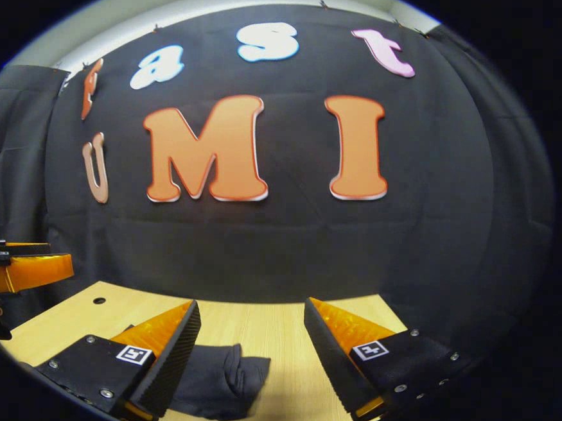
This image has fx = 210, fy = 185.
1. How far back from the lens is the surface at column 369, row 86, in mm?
429
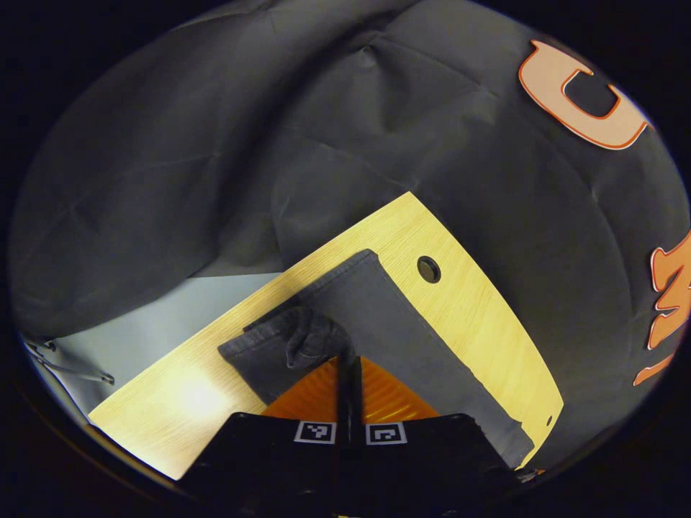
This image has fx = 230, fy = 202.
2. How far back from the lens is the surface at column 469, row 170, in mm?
378
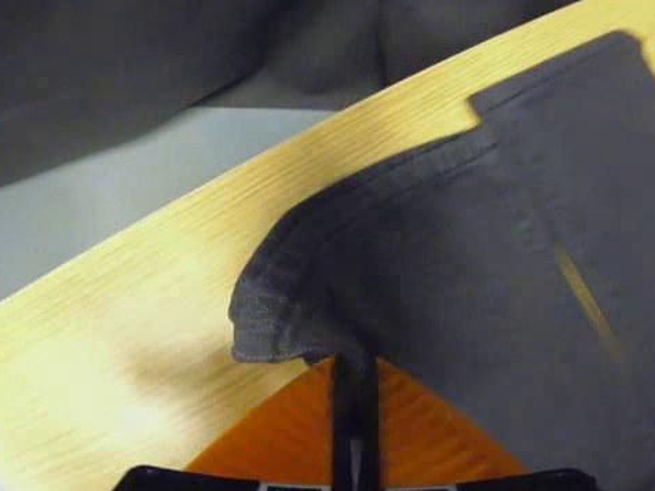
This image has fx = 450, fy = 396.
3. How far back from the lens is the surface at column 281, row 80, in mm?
875
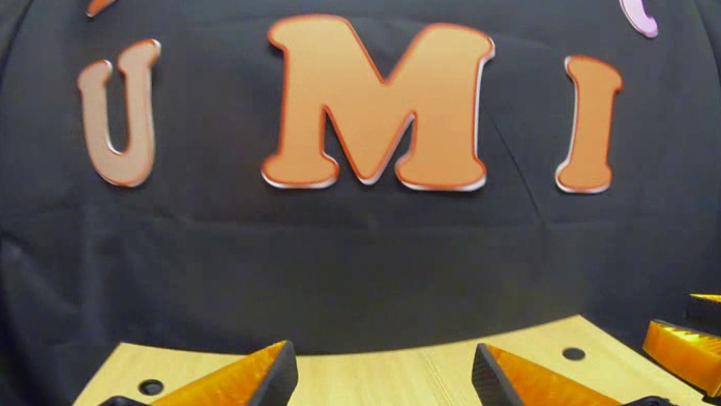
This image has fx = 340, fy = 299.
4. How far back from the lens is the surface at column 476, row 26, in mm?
479
